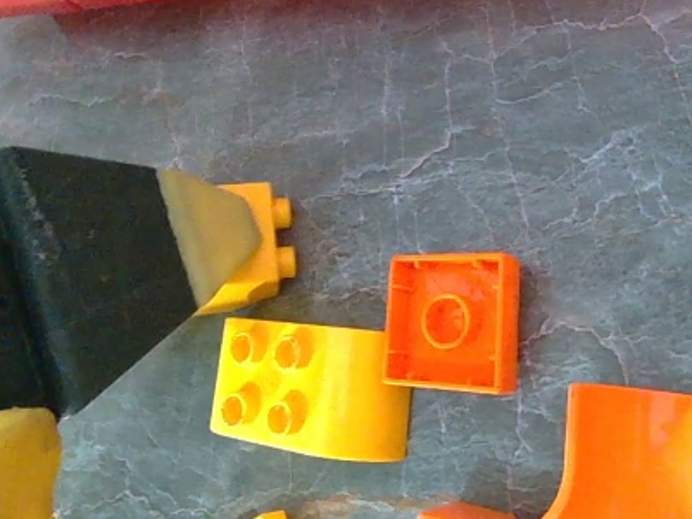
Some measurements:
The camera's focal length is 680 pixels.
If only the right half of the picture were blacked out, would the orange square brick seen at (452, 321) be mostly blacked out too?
Yes
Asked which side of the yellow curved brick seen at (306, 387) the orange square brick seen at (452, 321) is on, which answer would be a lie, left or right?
Left
